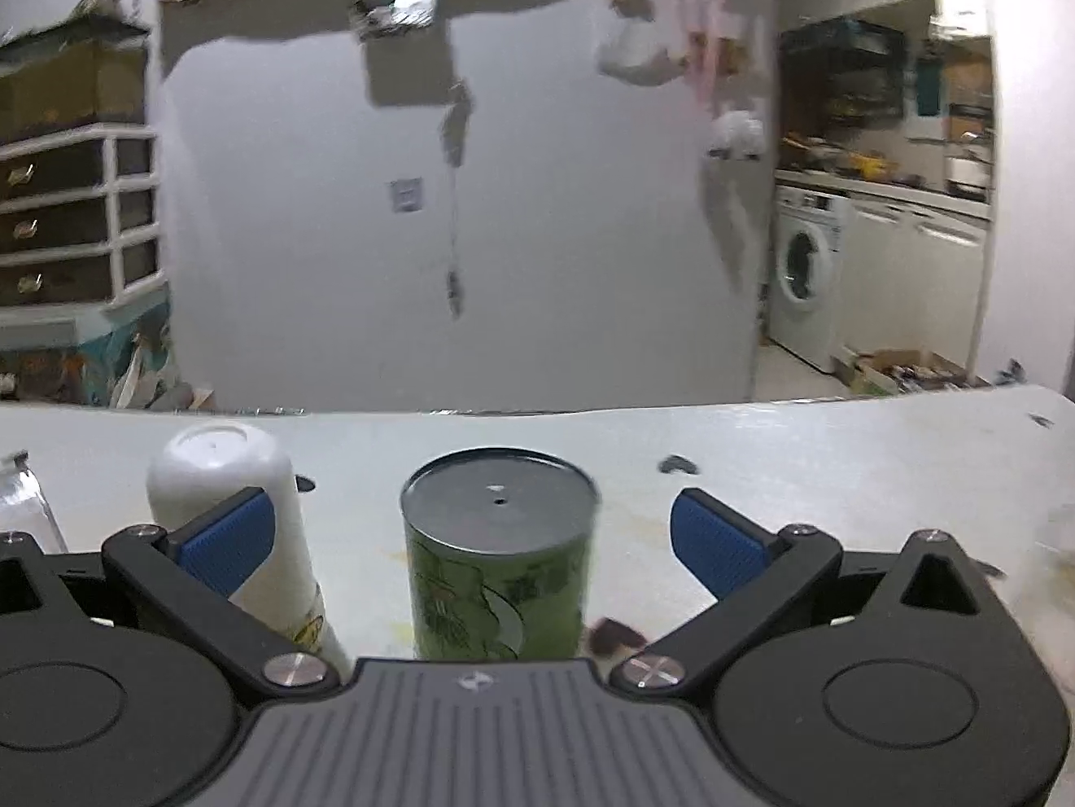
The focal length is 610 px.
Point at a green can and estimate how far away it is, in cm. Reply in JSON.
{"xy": [500, 524], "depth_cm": 20.3}
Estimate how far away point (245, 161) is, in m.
0.986
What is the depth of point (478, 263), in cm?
104.6
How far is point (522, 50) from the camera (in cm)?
92.5
